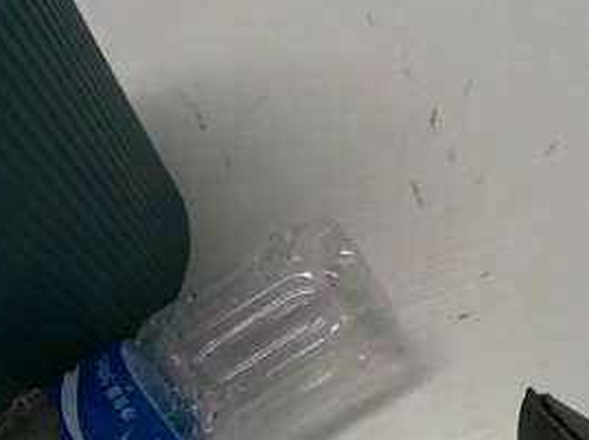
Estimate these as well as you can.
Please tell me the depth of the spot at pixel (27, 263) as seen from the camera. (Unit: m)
roughly 0.317 metres
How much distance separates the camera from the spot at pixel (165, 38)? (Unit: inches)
roughly 20.3 inches
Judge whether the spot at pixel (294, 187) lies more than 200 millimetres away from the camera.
yes
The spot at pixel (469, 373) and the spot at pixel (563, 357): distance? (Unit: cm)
roughly 3.8 centimetres
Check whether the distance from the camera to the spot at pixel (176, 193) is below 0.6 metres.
yes
